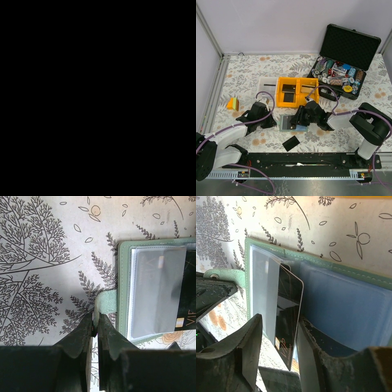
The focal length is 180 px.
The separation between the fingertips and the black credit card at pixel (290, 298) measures 0.02 meters.
